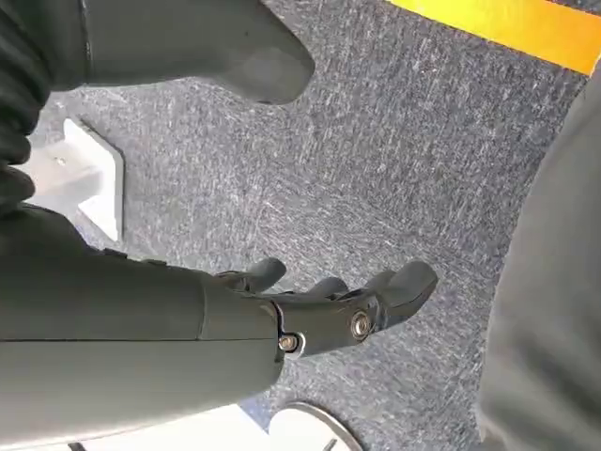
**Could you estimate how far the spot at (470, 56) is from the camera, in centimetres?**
52.6cm.

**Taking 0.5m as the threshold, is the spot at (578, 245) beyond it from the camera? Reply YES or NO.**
NO.

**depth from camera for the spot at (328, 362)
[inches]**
35.6in.

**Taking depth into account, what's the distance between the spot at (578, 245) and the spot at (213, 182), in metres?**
0.811m.

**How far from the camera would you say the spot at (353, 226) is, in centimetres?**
74.0cm.

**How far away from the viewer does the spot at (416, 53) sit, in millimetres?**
570mm.

